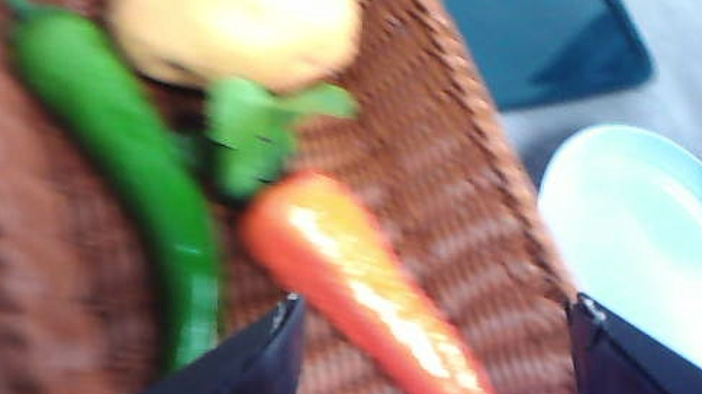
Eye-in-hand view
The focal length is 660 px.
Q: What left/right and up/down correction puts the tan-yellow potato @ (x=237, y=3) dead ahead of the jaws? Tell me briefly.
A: 7.1 centimetres left and 5.0 centimetres up.
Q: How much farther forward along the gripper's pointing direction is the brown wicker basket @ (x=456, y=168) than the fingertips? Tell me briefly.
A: 15.6 centimetres.
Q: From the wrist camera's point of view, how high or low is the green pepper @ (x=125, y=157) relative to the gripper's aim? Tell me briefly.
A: 0.5 centimetres up.
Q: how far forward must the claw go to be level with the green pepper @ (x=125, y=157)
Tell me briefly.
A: 9.0 centimetres in the pointing direction.
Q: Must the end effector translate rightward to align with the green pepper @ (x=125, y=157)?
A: Nope.
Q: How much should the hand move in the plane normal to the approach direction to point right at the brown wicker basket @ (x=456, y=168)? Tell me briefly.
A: It's 0.8 centimetres right and 2.2 centimetres down.
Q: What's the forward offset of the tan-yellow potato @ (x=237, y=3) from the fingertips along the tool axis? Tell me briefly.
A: Approximately 12.6 centimetres.
